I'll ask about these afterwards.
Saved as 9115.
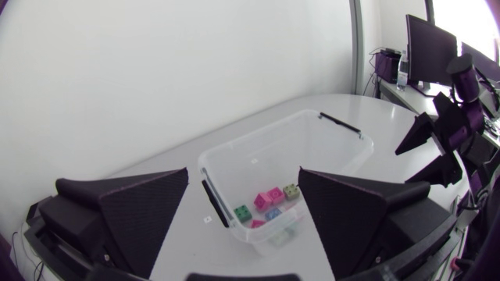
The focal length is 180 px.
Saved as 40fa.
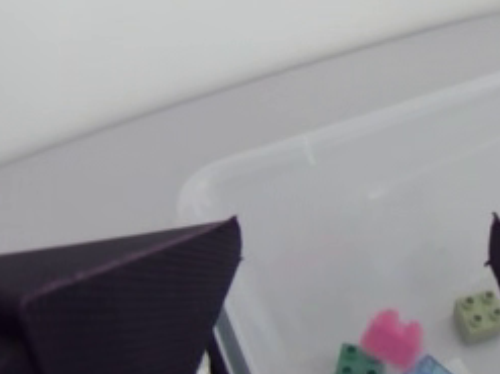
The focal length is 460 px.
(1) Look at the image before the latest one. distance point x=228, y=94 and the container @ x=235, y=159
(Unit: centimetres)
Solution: 44.1
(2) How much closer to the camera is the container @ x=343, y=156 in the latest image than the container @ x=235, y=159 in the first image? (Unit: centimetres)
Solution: 10.9
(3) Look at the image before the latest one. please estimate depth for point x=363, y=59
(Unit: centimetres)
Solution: 75.6
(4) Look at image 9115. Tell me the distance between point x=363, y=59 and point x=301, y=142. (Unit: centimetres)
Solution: 74.6
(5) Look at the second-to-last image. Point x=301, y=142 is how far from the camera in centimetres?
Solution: 41.2
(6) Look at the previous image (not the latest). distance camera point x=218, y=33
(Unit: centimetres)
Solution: 60.4
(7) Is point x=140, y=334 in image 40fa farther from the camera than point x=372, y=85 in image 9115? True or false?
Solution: false
